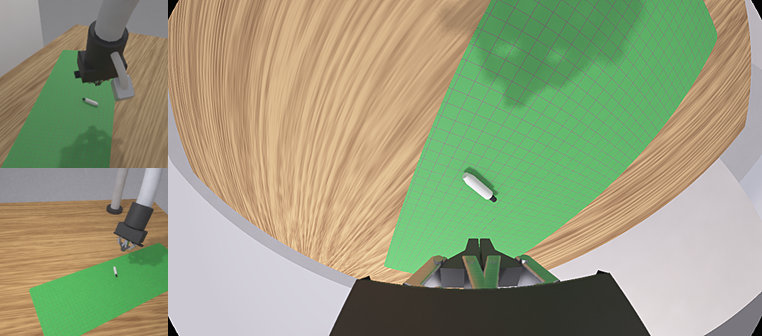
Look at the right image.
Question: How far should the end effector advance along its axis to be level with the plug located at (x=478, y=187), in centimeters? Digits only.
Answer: 8

